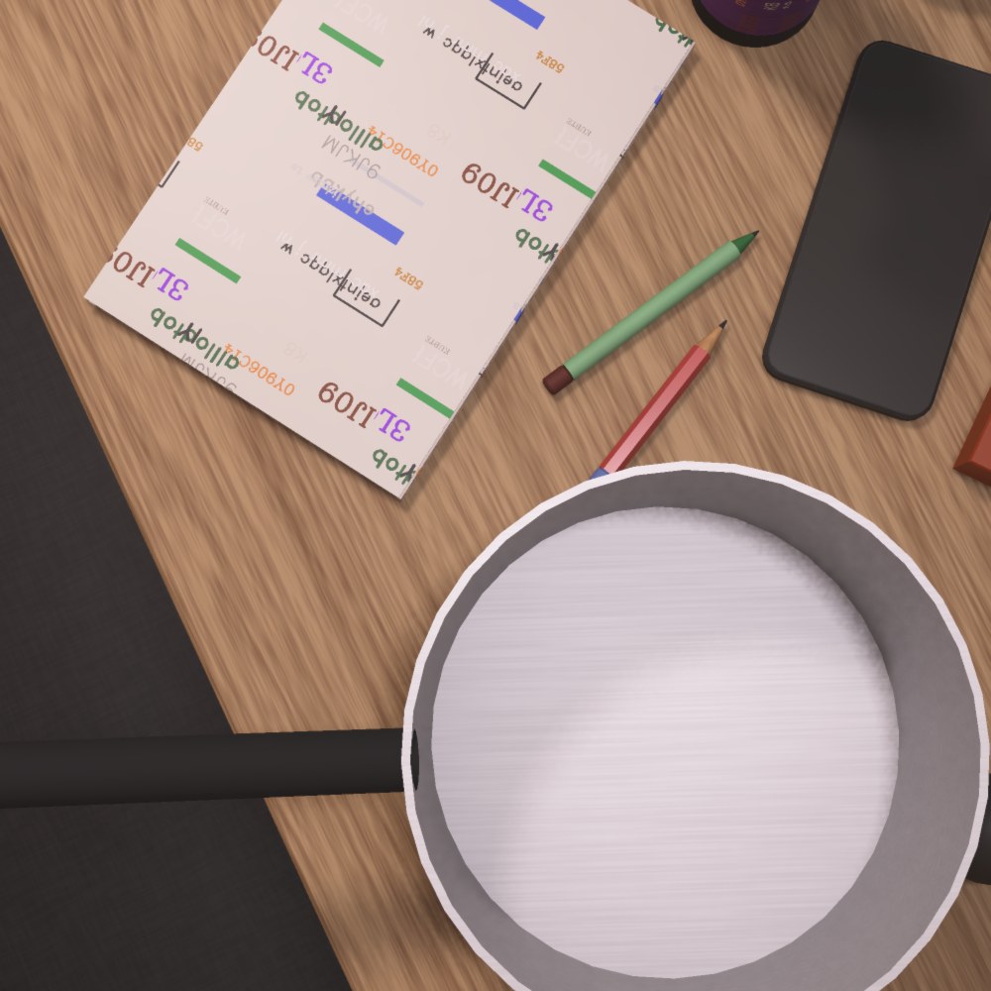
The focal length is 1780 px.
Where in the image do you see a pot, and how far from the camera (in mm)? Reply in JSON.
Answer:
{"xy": [649, 744], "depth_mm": 717}

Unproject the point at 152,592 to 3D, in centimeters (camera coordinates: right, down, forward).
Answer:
(-28.1, 7.9, 146.3)

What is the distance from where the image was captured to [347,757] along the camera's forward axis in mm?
603

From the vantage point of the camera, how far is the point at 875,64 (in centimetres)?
73.9

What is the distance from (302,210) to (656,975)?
0.340 m

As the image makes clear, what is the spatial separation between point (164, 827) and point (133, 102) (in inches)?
32.68

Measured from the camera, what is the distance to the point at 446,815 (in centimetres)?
71.4

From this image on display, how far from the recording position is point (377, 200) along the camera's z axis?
73.1 centimetres

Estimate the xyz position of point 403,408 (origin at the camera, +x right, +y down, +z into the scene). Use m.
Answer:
(-0.037, -0.035, 0.723)

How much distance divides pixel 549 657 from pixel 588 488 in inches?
4.94

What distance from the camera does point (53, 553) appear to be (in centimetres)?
146.6

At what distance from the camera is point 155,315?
72.7 cm

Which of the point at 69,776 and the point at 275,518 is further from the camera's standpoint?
the point at 275,518

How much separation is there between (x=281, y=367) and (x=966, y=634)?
0.980ft

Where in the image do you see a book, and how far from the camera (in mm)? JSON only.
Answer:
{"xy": [385, 206], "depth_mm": 731}

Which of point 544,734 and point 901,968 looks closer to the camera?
point 901,968

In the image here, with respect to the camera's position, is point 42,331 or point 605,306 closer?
point 605,306

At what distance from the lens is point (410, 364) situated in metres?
0.725

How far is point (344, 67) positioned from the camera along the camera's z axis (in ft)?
2.417
